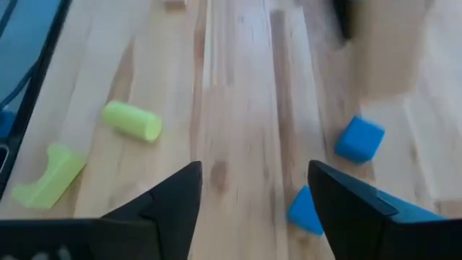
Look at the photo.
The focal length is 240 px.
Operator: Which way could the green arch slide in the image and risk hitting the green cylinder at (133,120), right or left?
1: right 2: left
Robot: 1
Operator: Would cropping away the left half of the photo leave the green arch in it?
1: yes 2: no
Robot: 2
